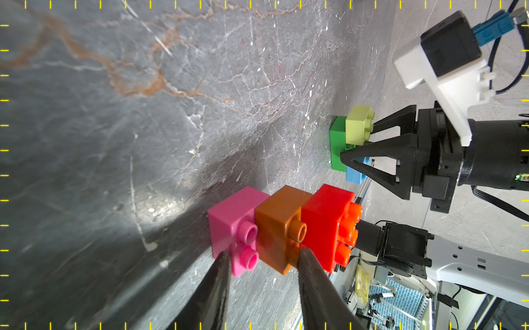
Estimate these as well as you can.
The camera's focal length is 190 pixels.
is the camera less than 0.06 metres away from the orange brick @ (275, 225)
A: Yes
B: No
B
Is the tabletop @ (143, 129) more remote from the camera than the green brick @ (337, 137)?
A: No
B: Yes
A
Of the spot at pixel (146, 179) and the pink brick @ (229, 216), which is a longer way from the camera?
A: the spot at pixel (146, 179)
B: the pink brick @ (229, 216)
B
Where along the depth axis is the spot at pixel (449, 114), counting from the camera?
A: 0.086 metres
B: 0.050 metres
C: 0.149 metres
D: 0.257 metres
C
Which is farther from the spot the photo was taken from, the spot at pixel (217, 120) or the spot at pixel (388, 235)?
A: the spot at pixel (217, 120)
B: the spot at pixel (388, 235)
B
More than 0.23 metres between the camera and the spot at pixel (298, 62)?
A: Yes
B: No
B
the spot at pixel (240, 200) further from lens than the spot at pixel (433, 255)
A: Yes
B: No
B
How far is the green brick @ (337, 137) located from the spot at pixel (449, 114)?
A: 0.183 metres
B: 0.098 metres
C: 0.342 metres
B
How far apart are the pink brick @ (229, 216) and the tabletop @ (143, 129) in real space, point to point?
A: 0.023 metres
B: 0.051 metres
B
